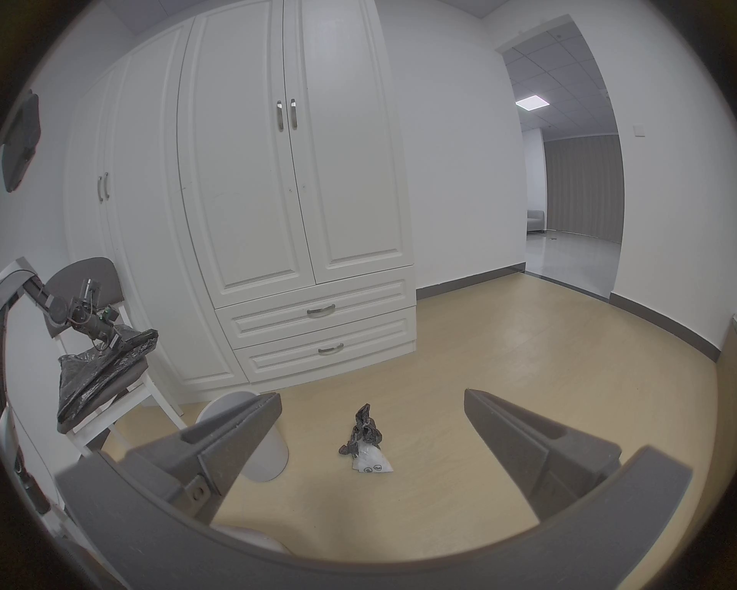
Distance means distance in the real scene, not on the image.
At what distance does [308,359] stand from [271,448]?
40.1 cm

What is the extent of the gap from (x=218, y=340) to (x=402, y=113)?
63.97 inches

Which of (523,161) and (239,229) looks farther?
(523,161)

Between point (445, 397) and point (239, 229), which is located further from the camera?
point (445, 397)

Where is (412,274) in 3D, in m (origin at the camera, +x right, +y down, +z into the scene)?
(0.184, -0.087, 0.806)

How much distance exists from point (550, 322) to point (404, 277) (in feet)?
3.35

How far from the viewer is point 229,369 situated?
715 millimetres

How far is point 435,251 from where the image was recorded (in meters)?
1.42

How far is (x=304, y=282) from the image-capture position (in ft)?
2.28

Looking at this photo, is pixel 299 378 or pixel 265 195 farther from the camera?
pixel 299 378

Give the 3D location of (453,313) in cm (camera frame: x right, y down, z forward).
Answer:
(57.6, 12.1, 126.6)

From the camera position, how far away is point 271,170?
1.767ft

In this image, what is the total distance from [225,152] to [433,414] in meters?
1.13

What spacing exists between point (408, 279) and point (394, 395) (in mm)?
472

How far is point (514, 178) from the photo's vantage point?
4.663 feet

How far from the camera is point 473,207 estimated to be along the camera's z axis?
1387 millimetres

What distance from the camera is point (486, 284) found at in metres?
1.64

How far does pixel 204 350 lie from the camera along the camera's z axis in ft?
2.15

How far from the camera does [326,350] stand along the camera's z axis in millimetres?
814

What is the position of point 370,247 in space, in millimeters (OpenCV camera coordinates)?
(11, -179, 724)

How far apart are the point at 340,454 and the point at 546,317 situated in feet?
4.52

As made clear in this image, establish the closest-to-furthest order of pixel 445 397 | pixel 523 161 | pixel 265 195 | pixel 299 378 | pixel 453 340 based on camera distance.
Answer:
pixel 265 195
pixel 445 397
pixel 299 378
pixel 453 340
pixel 523 161

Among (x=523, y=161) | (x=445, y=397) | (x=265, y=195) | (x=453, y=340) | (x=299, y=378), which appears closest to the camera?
(x=265, y=195)
